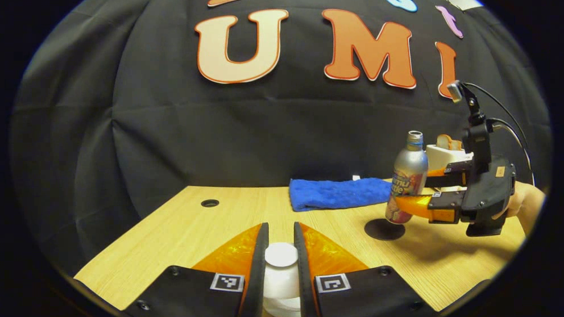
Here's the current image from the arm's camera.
The image puts the wooden table at (186, 226) at a depth of 0.347 m.
The distance between the lens and pixel (257, 254) is 0.098 m.
Between the black coaster at (384, 229) and the white teacup lid at (281, 255), the nearer to the camera turns out to be the white teacup lid.
From where the picture was taken, the blue cloth at (340, 192) is about 0.483 m away.
